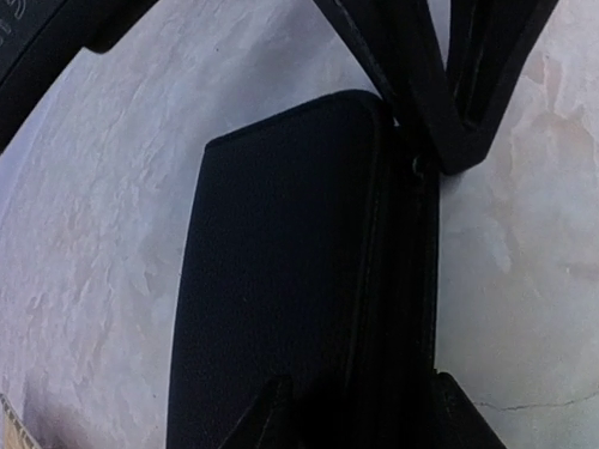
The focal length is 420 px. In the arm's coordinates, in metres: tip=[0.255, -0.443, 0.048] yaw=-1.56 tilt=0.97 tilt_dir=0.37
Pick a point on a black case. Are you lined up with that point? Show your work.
Black case: at (306, 334)
Going straight down, the gripper lands at: (358, 392)
Error right in the picture ≈ -0.015 m
Error up in the picture ≈ 0.015 m
Picture right, in the arm's axes = (cos(yaw), sin(yaw)) = (cos(-1.56), sin(-1.56)) = (0.011, -1.000)
Picture up, in the arm's axes = (-sin(yaw), cos(yaw)) = (1.000, 0.011)
Move = error right × picture right + error up × picture up = -0.015 × (0.011, -1.000) + 0.015 × (1.000, 0.011) = (0.015, 0.015) m
Goal = tip + move = (0.255, -0.443) + (0.015, 0.015) = (0.270, -0.428) m
Distance to move = √(0.015² + 0.015²) = 0.021 m
Lined up (within 0.02 m)? 0.021 ≥ 0.02, so no
